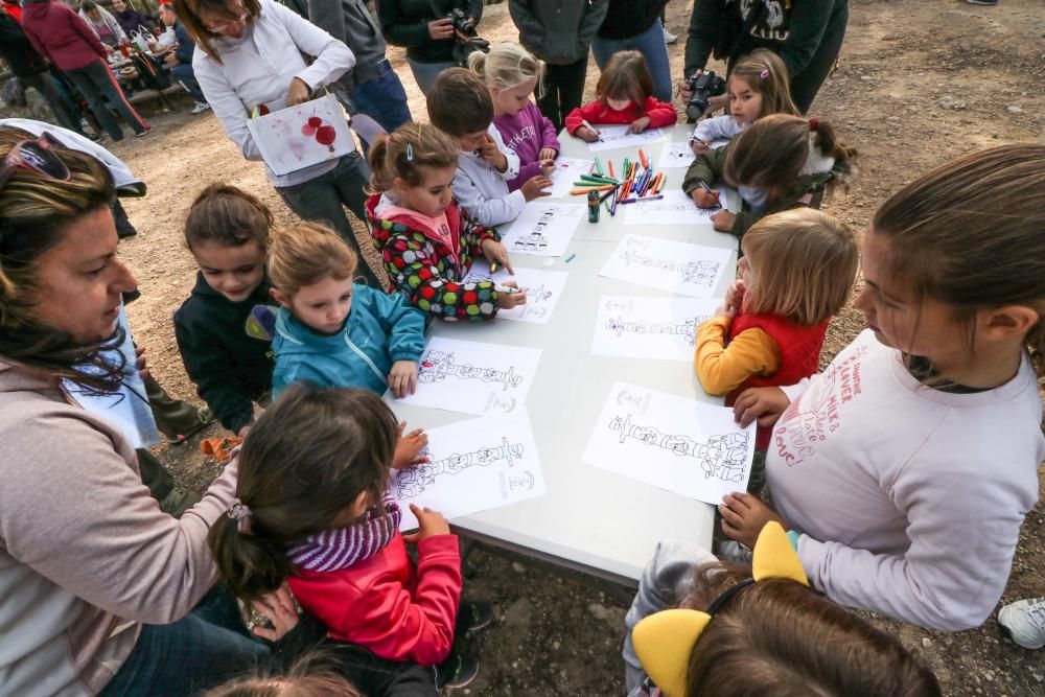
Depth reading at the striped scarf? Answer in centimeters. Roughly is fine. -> The depth is 92 cm.
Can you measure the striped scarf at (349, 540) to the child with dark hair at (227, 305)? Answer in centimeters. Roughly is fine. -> 75 cm or so.
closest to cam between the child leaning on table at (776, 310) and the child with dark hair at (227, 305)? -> Closer: the child leaning on table
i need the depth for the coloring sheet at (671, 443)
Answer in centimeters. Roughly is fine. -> The camera is 110 cm from the coloring sheet at (671, 443).
